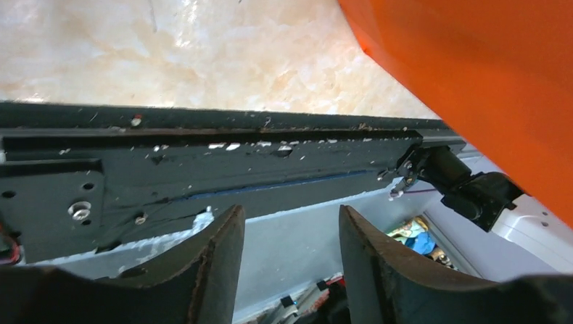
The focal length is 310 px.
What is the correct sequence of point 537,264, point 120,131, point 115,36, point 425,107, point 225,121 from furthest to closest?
point 537,264 → point 425,107 → point 225,121 → point 120,131 → point 115,36

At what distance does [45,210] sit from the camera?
21.6 centimetres

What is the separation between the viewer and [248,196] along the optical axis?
333mm

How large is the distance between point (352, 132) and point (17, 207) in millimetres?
313

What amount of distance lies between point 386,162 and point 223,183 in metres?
0.27

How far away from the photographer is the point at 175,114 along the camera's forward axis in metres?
0.23

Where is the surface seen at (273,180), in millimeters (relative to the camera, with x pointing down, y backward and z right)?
(21, -345, -15)

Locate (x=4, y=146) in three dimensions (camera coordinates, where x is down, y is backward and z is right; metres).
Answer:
(-0.009, -0.176, -0.158)

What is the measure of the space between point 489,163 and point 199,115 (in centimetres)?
77.6

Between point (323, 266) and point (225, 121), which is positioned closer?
point (225, 121)

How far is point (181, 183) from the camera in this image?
0.880 ft

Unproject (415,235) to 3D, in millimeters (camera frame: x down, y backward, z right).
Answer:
(198, -837, 348)

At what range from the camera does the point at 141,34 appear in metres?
0.17

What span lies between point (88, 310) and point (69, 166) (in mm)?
200

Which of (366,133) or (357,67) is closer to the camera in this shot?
(357,67)

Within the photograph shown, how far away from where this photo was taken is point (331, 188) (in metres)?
0.43

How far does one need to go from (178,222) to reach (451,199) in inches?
15.98

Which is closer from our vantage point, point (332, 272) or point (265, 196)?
point (265, 196)

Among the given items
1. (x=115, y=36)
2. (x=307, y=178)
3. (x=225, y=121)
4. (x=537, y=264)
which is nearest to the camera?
(x=115, y=36)

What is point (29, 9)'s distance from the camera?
0.452ft

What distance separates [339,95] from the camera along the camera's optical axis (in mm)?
298

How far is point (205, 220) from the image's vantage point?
0.32 metres

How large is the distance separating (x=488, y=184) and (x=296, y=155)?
323 mm
